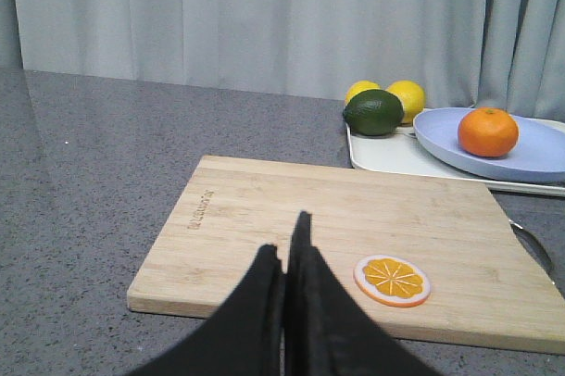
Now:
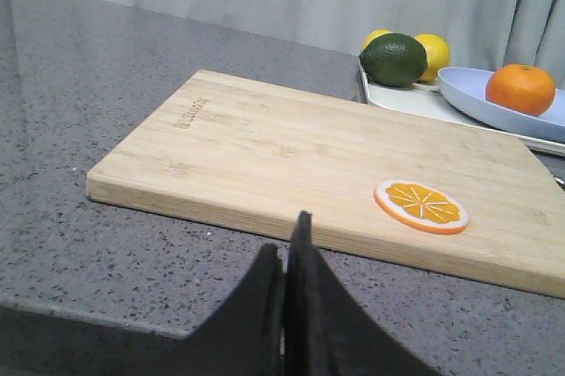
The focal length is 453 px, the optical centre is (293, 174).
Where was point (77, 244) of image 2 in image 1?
[127, 354]
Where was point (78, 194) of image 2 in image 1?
[121, 306]
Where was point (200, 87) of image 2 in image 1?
[205, 177]
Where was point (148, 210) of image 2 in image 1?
[176, 314]
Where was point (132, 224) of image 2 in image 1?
[165, 329]
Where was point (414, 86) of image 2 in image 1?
[395, 131]
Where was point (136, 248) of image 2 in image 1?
hidden
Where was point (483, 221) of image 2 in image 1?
[443, 287]
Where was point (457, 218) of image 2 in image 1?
[420, 290]
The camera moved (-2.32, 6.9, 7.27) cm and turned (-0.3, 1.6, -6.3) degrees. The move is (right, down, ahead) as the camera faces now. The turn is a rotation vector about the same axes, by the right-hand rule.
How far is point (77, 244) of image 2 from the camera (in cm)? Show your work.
Same point in image 1: (127, 354)
Lens distortion: small
With the camera's turn undone = (127, 354) rotated by (0.3, -1.6, 6.3) degrees = (94, 333)
Shift in y = 333 - 244 = 89 px
Pixels from centre = 333 - 174 = 159 px
Depth = (focal length * move down - pixels from centre * move ahead) / shift = (453 * 6.9 - 159 * 7.27) / 89 = (3125.7 - 1155.93) / 89 = 1969.77 / 89 = 22.1 cm
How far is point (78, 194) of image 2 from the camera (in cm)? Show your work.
Same point in image 1: (121, 306)
Lens distortion: small
With the camera's turn undone = (121, 306) rotated by (0.3, -1.6, 6.3) degrees = (93, 284)
Shift in y = 284 - 194 = 90 px
Pixels from centre = 284 - 174 = 110 px
Depth = (focal length * move down - pixels from centre * move ahead) / shift = (453 * 6.9 - 110 * 7.27) / 90 = (3125.7 - 799.7) / 90 = 2326 / 90 = 25.8 cm
